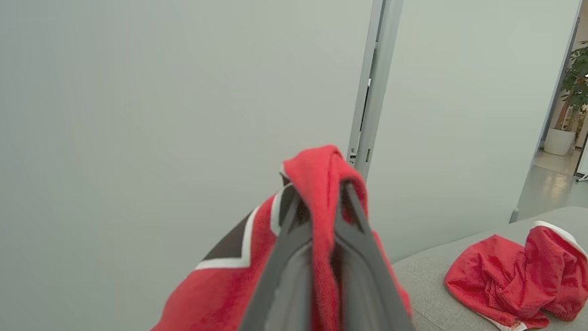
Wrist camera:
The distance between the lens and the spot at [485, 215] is 125.4 cm.
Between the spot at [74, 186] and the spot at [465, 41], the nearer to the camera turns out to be the spot at [74, 186].
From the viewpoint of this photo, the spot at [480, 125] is 104.1 cm away.
